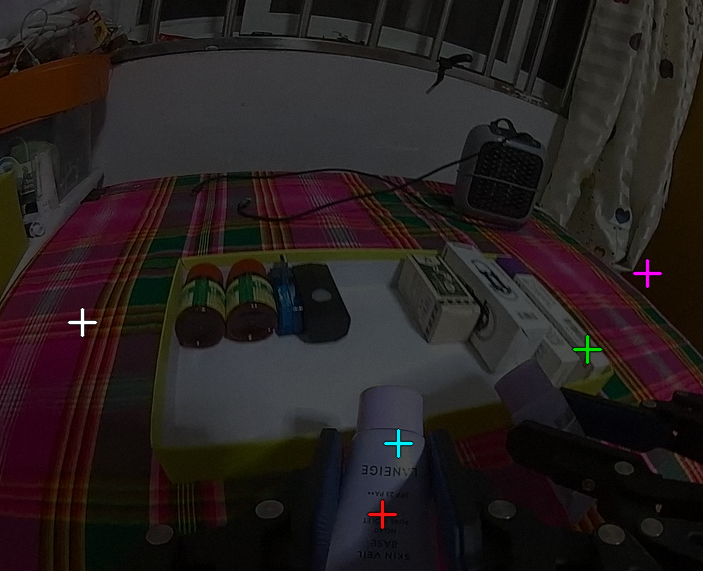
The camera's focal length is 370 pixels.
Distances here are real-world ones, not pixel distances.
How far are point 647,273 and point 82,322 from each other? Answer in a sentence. Point 82,322 lies at a distance from point 647,273 of about 134.9 cm.
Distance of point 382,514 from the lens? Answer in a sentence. Along the camera's viewing axis, point 382,514 is 9.0 cm out.
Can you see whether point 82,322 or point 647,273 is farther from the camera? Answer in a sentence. Of point 82,322 and point 647,273, the more distant from the viewpoint is point 647,273.
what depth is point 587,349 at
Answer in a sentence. Point 587,349 lies at roughly 21.4 cm from the camera.
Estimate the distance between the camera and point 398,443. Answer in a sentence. The distance from the camera to point 398,443 is 10.4 cm.
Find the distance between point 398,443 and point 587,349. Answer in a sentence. A straight line from point 398,443 to point 587,349 would be 18.5 cm long.
